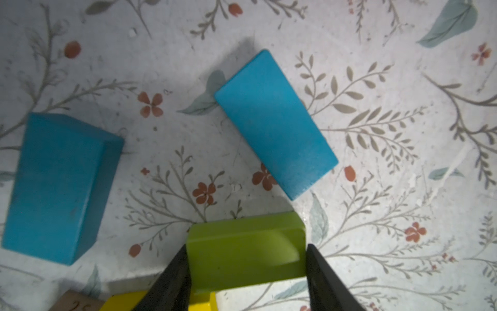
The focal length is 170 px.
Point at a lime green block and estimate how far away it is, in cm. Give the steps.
Position in the image: (251, 251)
Edge pixels: (188, 260), (305, 244)
Span in pixels = √((305 - 188)² + (260 - 244)²) = 118 px
Physical span ≈ 5.8 cm
Distance from the camera = focal length × physical span / span in pixels = 170 × 5.8 / 118 = 8.4 cm
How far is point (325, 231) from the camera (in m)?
0.106
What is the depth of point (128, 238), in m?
0.096
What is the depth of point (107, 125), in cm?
8.5
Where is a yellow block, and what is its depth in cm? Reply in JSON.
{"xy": [118, 299], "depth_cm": 9.7}
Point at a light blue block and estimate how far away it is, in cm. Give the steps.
Position in the image: (257, 98)
Edge pixels: (239, 71), (319, 178)
Span in pixels = √((319 - 239)² + (178 - 71)²) = 134 px
Physical span ≈ 5.8 cm
Distance from the camera = focal length × physical span / span in pixels = 170 × 5.8 / 134 = 7.4 cm
